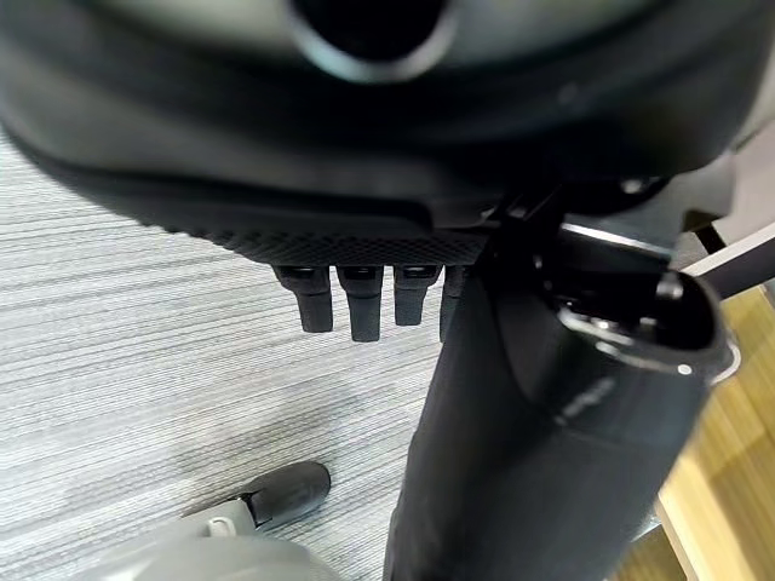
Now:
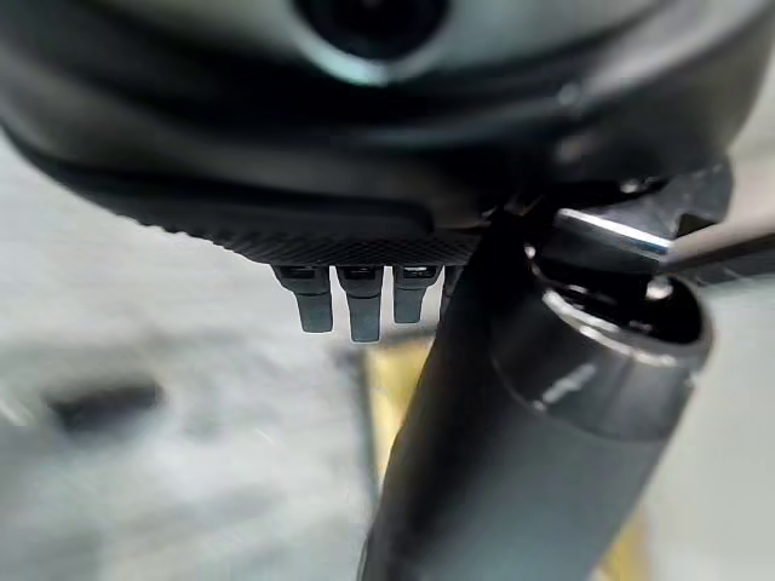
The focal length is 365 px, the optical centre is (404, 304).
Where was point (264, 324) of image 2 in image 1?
[413, 376]
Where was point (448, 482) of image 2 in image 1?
on the gripper
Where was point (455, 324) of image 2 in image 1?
on the gripper
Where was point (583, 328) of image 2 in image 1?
moved
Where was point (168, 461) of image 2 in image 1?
[358, 520]
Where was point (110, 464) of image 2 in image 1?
[312, 527]
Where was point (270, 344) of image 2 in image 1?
[422, 394]
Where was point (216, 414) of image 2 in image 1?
[389, 470]
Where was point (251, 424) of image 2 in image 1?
hidden
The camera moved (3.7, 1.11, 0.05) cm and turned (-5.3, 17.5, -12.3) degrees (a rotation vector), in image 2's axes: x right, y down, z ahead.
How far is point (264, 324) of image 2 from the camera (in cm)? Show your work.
Same point in image 1: (413, 376)
Lens distortion: small
With the camera's turn undone = (413, 376) rotated by (5.3, -17.5, 12.3) degrees = (287, 332)
Parallax in x = 287 - 264 = 23 px
Pixels from centre = 287 - 404 = -117 px
Depth = (focal length × move right - pixels from centre × move ahead) / parallax = (365 × 3.7 - (-117) × 0.05) / 23 = (1350.5 - (-5.85)) / 23 = 1356.35 / 23 = 59.0 cm
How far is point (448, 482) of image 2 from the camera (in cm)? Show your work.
Same point in image 1: it moves with the camera, so can't triangulate
Depth ≈ 7.4 cm
